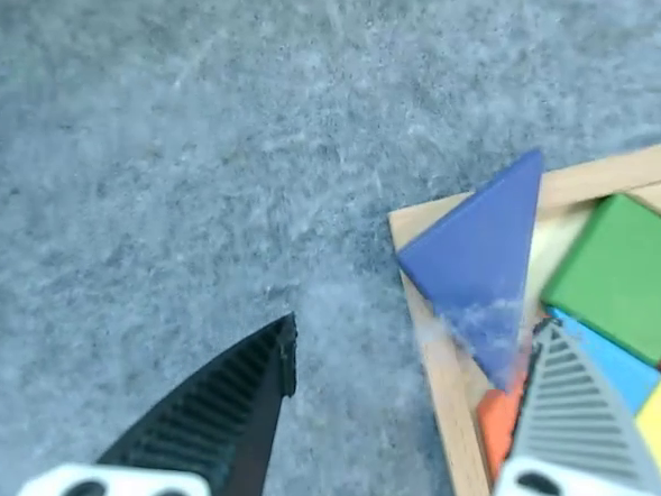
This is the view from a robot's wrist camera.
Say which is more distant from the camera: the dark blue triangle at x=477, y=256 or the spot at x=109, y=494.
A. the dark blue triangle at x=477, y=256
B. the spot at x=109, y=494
A
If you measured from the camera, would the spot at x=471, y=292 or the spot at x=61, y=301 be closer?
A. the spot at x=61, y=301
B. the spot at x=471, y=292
B
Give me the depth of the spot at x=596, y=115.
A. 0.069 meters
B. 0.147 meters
B
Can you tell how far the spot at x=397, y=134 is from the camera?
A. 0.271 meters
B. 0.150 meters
B
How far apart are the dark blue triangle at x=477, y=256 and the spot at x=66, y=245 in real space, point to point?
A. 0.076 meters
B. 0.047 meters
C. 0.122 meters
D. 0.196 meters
C
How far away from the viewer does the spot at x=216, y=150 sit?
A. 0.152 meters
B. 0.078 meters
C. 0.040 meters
A
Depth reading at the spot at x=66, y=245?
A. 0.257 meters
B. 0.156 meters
B
